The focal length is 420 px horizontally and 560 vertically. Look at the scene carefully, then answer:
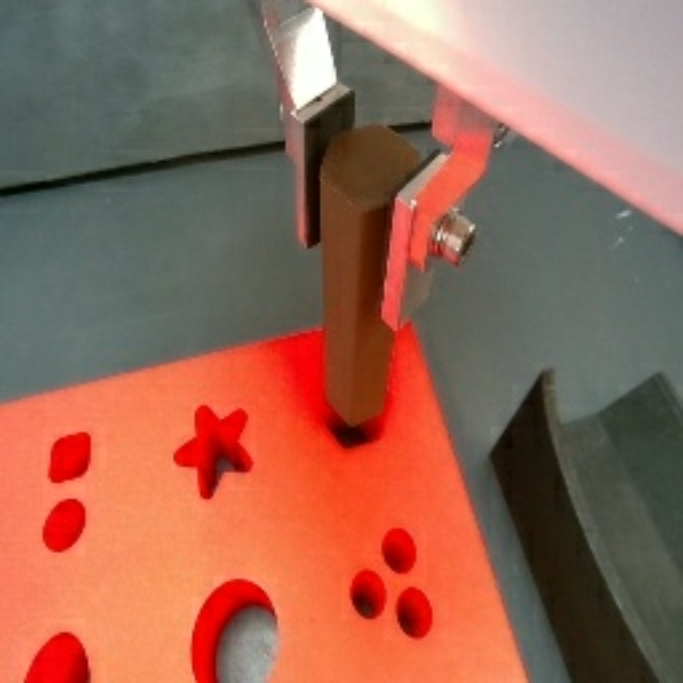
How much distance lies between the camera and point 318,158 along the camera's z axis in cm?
13.6

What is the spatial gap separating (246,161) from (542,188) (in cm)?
26.7

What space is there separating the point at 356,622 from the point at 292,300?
18.0 cm

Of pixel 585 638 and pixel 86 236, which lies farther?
pixel 86 236

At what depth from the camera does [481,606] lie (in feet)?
0.585

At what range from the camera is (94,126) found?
1.130 feet

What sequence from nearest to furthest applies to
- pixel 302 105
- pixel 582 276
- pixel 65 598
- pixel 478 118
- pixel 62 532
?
pixel 478 118 → pixel 302 105 → pixel 65 598 → pixel 62 532 → pixel 582 276

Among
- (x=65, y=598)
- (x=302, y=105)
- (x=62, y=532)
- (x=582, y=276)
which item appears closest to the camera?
(x=302, y=105)

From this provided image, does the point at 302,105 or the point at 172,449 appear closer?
the point at 302,105

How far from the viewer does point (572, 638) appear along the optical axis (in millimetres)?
205

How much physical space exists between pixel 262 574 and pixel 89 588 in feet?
0.240

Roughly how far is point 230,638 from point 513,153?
0.379m

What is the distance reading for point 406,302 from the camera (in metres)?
0.133

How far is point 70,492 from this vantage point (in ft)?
0.633

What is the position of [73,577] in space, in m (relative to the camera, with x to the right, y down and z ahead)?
(-0.112, 0.075, 0.177)

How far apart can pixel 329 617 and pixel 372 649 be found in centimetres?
2.0

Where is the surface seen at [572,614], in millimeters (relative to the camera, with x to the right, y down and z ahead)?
(117, 99, 202)

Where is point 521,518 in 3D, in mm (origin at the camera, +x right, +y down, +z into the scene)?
(107, 74, 236)

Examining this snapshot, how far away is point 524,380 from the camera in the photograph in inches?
11.28

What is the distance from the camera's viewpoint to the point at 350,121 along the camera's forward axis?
0.140 metres

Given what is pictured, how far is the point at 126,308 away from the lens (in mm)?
301

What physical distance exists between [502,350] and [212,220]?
0.238 metres

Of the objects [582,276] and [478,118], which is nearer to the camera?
[478,118]
